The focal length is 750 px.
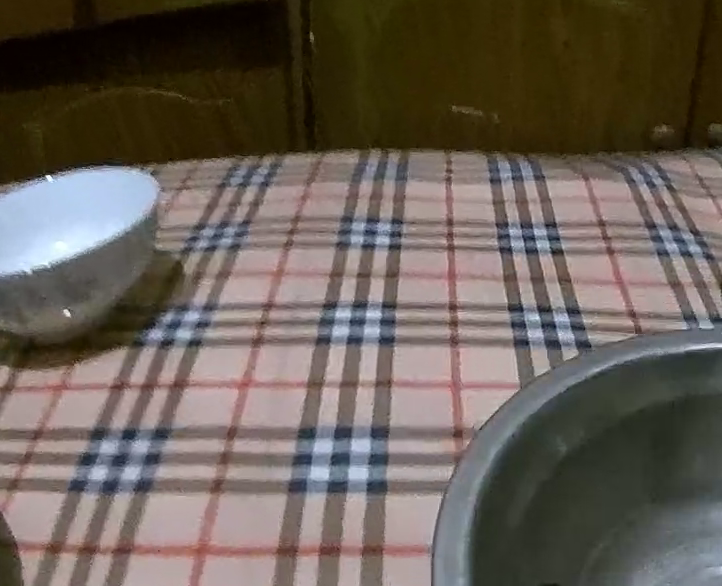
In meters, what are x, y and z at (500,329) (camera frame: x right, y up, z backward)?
(0.071, -0.018, -0.375)

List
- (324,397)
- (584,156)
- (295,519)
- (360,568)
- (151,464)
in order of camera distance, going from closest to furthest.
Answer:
1. (360,568)
2. (295,519)
3. (151,464)
4. (324,397)
5. (584,156)

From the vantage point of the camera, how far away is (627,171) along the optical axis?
538mm

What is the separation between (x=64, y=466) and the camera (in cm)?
30.9

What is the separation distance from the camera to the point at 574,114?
688 mm

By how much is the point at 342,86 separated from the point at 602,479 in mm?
576

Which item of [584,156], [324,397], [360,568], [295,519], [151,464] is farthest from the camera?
[584,156]

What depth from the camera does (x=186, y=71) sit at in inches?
28.14

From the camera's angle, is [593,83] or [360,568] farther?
[593,83]

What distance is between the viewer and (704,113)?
666 millimetres

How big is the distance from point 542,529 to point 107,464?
0.205m

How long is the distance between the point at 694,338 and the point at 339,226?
301 millimetres

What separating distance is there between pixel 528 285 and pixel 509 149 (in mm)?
336

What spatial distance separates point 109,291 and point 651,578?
0.938 feet

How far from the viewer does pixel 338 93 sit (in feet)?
2.325

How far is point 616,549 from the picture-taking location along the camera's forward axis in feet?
0.619

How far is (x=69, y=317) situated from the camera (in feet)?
1.169

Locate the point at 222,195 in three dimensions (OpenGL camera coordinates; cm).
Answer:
(-10.0, 7.2, -53.4)

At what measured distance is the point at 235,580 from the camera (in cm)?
25.2

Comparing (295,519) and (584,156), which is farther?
(584,156)

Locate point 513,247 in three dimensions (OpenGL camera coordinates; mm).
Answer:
(92, 29, -451)

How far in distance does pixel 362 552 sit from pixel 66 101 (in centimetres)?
64.9
